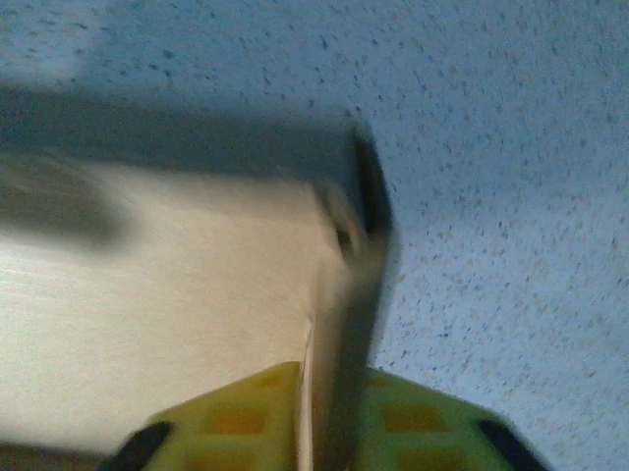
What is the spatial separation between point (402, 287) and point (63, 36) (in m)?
0.205

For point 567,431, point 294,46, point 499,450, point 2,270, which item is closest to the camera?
point 499,450

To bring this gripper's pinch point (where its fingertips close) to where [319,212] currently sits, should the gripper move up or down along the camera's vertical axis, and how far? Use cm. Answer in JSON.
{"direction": "up", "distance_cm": 4.8}

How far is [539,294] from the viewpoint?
0.774 ft

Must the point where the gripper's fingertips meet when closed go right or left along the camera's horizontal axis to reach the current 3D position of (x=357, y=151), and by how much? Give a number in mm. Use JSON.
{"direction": "right", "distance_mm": 20}

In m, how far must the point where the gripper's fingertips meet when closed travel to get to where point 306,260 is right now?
0.096

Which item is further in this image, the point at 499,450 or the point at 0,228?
the point at 0,228

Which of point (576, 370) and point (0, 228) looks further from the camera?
point (576, 370)

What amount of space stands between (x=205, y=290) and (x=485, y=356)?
0.167 metres

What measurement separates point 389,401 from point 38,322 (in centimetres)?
15.9

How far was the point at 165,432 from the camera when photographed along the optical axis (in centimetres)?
6.1

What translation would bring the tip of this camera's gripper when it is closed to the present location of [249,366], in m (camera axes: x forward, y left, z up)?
(0.089, 0.033, -0.026)

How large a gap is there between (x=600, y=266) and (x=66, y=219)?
0.999ft

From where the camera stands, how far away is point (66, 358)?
164 mm

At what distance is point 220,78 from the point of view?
0.616 feet

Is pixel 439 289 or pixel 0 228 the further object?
pixel 439 289

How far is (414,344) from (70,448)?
175 mm

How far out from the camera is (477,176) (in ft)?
0.732

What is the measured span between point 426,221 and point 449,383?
9.6cm

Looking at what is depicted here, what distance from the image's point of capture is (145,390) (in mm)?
173

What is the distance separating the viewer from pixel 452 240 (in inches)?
8.68

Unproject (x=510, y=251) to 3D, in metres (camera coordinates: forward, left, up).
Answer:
(0.230, -0.117, -0.007)

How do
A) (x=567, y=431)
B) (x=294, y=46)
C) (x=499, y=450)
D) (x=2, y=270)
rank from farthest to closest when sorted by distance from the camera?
(x=567, y=431), (x=294, y=46), (x=2, y=270), (x=499, y=450)

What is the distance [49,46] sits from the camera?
17.0 cm

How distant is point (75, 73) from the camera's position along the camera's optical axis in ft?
0.567

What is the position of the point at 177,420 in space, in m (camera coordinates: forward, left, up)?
(0.065, 0.024, -0.031)

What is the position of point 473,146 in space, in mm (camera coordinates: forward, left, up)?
(222, -91, 54)
